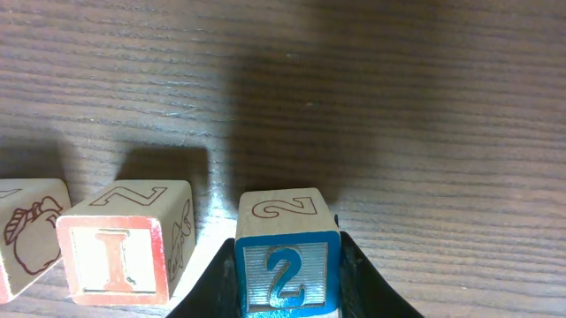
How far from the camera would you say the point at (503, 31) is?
0.096 metres
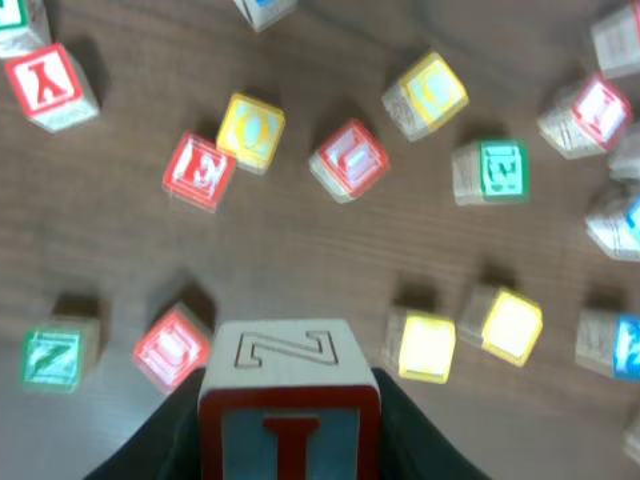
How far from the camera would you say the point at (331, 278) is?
0.269 metres
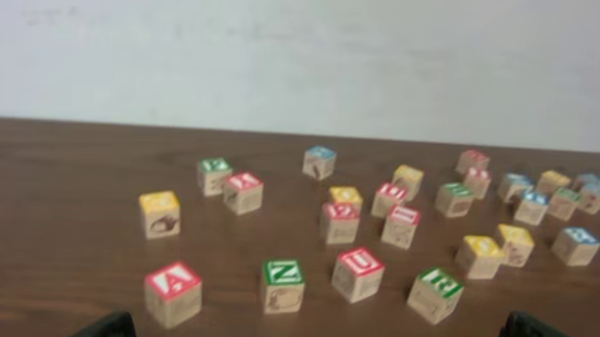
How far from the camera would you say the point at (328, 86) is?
0.616 metres
